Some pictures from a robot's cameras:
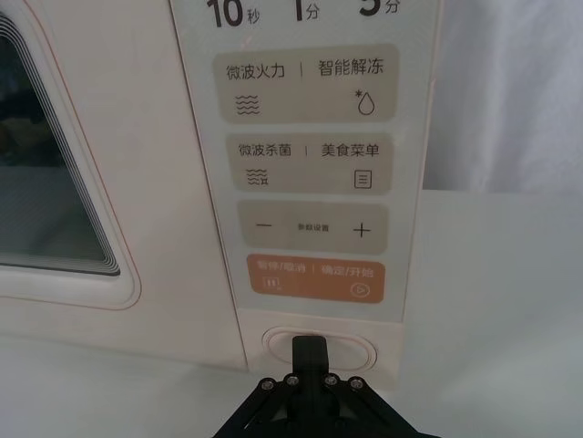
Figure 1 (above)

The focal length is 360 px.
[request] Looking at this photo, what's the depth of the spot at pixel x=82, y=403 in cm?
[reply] 20.8 centimetres
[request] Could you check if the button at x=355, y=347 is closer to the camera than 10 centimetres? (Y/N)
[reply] N
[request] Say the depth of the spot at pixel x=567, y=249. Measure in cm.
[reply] 29.3 centimetres
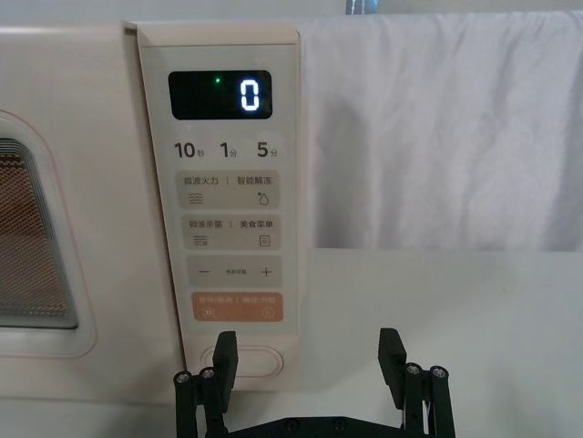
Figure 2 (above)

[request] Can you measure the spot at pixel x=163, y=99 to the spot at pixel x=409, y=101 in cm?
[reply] 41.1 centimetres
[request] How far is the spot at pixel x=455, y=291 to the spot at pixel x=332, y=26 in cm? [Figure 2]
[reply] 37.0 centimetres
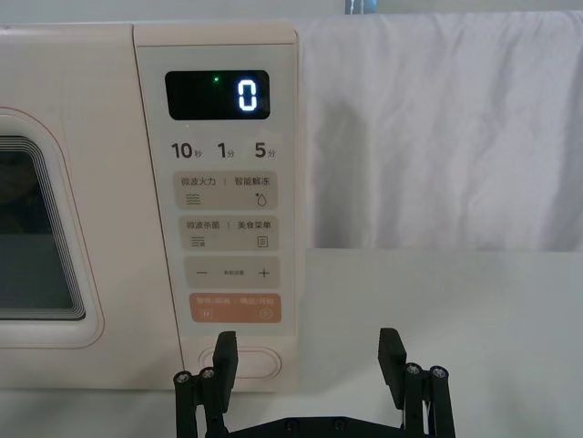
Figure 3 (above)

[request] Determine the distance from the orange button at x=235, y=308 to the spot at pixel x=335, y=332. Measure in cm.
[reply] 14.4 centimetres
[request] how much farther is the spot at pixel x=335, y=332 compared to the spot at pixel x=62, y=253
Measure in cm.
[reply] 11.7 centimetres
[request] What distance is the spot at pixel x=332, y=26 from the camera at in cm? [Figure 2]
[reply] 47.5 centimetres
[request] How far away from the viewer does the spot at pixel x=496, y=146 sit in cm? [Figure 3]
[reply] 52.0 centimetres
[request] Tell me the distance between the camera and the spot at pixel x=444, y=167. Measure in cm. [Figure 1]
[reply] 45.8 centimetres
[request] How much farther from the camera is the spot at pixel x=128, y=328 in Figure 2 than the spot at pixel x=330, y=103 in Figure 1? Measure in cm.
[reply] 12.9 centimetres
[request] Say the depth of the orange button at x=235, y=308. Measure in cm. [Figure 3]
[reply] 23.2 centimetres
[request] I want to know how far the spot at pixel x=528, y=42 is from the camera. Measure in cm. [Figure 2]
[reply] 47.2 centimetres
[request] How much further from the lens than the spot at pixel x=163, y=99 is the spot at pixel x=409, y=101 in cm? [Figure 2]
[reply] 32.1 centimetres
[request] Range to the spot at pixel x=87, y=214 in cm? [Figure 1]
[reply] 17.3 centimetres
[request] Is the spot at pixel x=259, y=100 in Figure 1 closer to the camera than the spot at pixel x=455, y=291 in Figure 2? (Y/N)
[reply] Y
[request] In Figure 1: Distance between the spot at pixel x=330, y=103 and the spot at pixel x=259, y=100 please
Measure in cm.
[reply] 2.4 centimetres
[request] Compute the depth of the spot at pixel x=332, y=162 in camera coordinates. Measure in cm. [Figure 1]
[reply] 12.4 centimetres
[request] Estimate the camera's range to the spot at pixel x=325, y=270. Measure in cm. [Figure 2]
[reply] 44.7 centimetres
